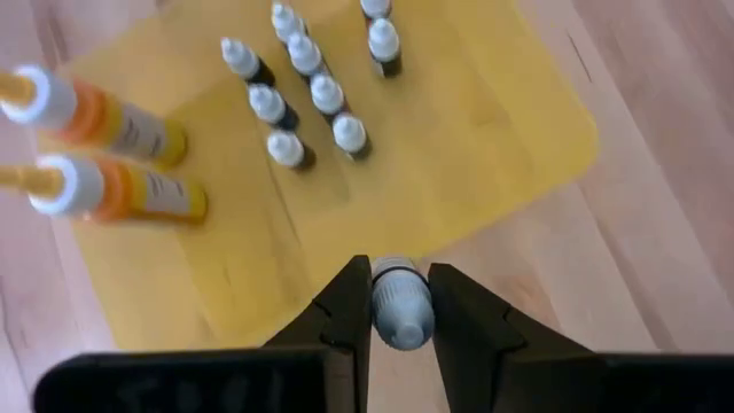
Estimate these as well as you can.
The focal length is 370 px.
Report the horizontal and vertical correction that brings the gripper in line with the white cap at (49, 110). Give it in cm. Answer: 16.1 cm to the left; 4.0 cm up
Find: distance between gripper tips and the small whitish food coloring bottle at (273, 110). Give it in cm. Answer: 15.0 cm
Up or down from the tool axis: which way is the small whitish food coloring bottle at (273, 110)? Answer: up
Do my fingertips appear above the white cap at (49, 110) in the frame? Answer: no
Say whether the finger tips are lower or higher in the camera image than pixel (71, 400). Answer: higher
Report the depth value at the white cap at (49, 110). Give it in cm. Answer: 17.3 cm
